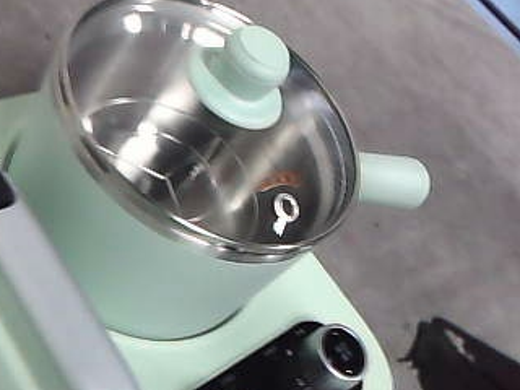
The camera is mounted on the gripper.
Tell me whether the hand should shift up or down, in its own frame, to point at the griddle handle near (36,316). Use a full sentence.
In the gripper's own frame, the vertical direction toward the griddle handle near (36,316) is down.
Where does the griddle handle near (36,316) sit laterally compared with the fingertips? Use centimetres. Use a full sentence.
Seen from the wrist camera, the griddle handle near (36,316) is offset from the fingertips by 5.0 cm left.
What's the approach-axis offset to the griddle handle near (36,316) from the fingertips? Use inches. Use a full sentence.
The remaining forward travel before the fingers are even with the griddle handle near (36,316) is 5.1 in.
